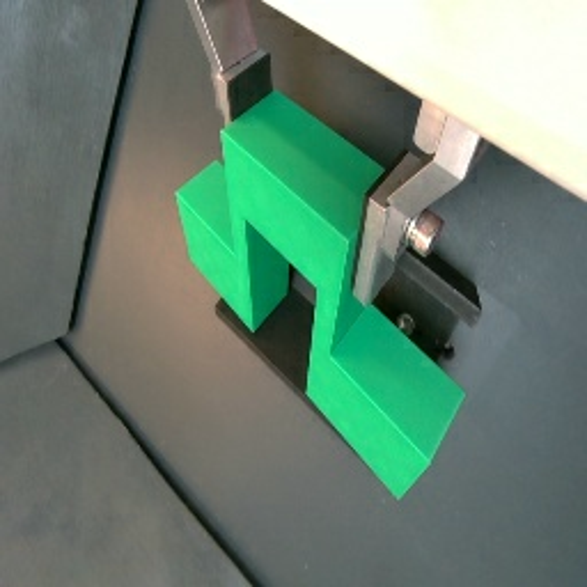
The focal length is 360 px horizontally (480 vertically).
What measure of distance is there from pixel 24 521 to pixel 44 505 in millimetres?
16

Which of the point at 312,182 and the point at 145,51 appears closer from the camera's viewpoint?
the point at 312,182

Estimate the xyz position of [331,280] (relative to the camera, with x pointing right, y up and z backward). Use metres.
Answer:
(0.016, 0.003, -0.130)

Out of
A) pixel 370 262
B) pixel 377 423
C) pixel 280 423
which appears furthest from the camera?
pixel 280 423

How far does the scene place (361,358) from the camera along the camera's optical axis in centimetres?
15.7

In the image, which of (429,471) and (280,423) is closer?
(429,471)

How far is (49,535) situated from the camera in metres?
0.288

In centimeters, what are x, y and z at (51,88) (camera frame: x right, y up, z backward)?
(-17.2, 11.2, -25.8)

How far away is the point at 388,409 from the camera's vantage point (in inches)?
5.73

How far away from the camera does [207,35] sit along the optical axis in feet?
0.422

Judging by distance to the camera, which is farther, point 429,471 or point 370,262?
point 429,471

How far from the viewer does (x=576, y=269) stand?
6.78 inches

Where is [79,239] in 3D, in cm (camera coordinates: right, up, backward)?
(-17.8, 3.4, -30.5)

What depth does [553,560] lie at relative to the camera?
193 mm

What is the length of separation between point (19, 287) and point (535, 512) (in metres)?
0.397

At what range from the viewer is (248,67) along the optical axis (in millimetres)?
139

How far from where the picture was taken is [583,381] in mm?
177

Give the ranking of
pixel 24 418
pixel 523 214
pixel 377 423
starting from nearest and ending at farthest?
pixel 377 423 → pixel 523 214 → pixel 24 418

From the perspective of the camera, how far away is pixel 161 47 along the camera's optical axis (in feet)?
0.839

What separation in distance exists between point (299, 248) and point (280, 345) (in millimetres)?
86

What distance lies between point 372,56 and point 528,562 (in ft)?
0.748

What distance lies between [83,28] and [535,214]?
0.298 meters

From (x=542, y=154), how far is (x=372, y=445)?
0.123 meters
